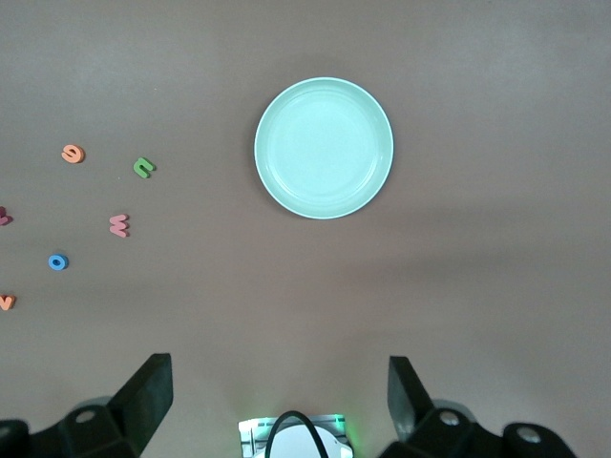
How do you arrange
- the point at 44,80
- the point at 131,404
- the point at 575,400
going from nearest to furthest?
the point at 131,404, the point at 44,80, the point at 575,400

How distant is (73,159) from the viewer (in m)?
0.530

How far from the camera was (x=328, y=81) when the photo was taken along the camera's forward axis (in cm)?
50.6

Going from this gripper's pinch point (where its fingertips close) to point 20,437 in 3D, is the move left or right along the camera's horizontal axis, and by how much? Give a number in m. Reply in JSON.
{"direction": "left", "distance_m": 0.067}

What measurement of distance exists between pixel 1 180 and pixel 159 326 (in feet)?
1.054

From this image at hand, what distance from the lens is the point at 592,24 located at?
51.8 cm

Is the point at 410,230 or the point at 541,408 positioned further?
the point at 541,408

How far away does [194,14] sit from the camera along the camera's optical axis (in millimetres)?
493

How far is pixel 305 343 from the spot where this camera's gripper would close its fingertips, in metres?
0.493

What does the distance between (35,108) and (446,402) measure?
825 millimetres

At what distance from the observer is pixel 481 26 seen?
20.18 inches

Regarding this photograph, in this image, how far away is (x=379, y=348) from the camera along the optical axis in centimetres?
64.6

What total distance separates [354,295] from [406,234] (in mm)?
132

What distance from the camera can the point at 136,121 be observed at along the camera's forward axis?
527 mm

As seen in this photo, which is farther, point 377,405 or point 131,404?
point 377,405

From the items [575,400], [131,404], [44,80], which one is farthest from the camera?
[575,400]

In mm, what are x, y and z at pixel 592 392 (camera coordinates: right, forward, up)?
(535, 690, -306)

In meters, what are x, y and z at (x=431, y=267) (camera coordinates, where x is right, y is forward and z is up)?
(0.205, 0.608, -0.061)

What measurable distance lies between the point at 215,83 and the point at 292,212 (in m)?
0.215

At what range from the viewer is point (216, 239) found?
58.1cm

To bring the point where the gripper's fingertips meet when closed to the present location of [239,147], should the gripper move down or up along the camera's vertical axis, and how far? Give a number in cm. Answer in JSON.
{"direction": "up", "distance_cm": 18.2}

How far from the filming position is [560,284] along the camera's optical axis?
62.7 centimetres

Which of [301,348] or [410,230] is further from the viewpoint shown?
[301,348]

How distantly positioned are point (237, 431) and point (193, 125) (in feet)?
1.806

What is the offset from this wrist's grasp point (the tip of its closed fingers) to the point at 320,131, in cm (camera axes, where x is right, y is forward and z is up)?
(2.9, 37.3, 20.4)

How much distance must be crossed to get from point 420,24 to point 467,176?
0.230 meters

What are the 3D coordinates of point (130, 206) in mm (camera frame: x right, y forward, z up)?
(-271, 561, 36)
